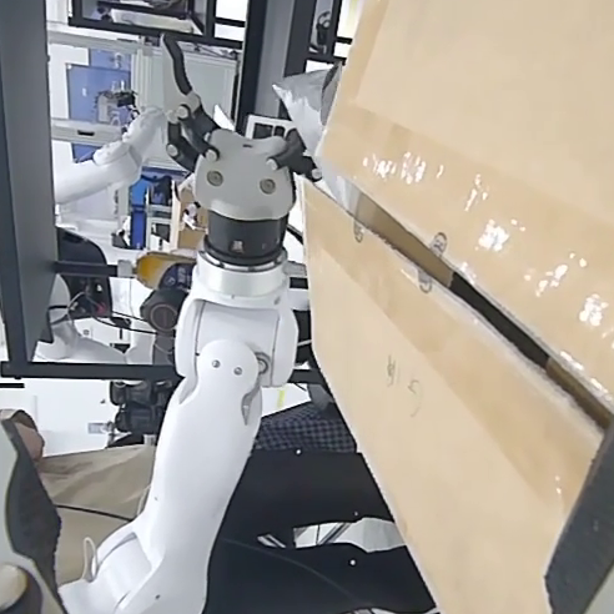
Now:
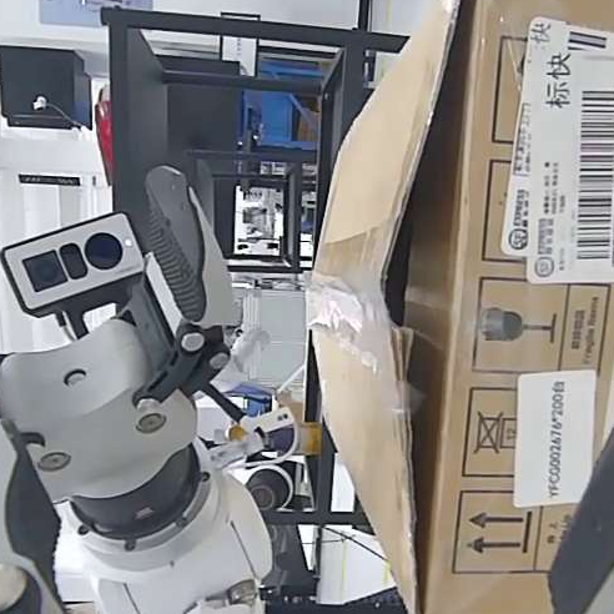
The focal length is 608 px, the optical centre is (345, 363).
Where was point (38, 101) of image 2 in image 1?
out of view
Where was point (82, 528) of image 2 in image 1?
out of view
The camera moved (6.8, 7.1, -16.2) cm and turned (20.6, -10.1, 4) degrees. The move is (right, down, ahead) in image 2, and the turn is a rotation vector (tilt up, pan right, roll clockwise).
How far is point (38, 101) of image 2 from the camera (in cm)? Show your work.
Same point in image 1: out of view, so can't triangulate
Estimated depth ≈ 382.1 cm
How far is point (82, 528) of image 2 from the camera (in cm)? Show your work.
Same point in image 1: out of view, so can't triangulate
Estimated depth ≈ 29.3 cm
